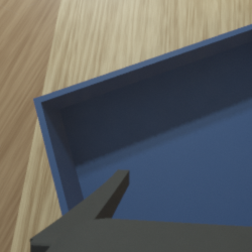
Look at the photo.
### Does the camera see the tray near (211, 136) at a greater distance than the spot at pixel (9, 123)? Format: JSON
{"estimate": false}

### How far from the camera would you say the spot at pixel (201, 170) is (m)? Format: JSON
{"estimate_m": 0.268}

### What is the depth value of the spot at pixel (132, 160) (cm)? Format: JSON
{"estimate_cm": 28.2}

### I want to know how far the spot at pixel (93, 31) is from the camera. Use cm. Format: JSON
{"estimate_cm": 30.9}

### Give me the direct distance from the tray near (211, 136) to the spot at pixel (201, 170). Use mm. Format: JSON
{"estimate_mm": 36}

